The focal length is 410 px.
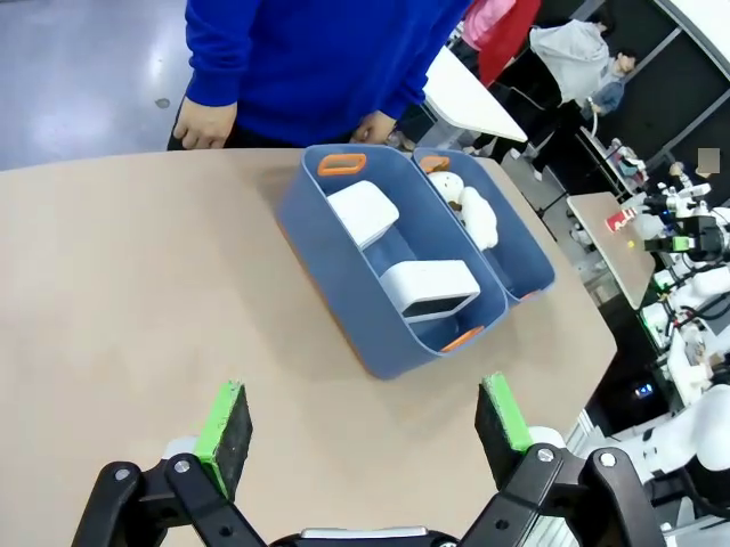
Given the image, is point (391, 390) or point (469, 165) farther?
point (469, 165)

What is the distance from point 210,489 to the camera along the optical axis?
8.5 cm

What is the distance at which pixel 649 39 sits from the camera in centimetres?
347.5

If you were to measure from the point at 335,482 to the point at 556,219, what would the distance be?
3.875m

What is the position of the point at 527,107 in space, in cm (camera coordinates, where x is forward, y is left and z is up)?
(315.9, -139.9, 147.9)

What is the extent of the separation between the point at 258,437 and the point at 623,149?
492.1 centimetres

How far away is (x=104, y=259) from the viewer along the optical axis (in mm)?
346

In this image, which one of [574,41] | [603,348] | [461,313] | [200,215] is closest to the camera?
[200,215]

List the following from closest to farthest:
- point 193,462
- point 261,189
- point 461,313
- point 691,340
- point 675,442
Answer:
point 193,462 → point 261,189 → point 461,313 → point 675,442 → point 691,340

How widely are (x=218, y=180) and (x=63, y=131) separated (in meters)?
1.350

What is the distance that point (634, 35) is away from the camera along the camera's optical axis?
140.55 inches

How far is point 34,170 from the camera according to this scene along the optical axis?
1.105 ft

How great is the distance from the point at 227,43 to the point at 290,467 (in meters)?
0.467

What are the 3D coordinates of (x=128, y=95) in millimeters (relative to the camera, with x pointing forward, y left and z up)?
(1516, 1060, 828)

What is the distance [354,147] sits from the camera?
517 millimetres

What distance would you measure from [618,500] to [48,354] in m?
0.383

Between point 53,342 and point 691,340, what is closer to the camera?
point 53,342

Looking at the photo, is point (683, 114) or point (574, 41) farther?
point (683, 114)

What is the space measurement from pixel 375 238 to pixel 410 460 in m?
0.272

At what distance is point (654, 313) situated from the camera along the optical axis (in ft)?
5.482

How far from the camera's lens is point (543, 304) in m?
0.773

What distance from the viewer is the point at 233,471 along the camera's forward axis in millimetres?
112

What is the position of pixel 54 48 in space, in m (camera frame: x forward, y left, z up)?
(1.378, 1.527, 1.139)
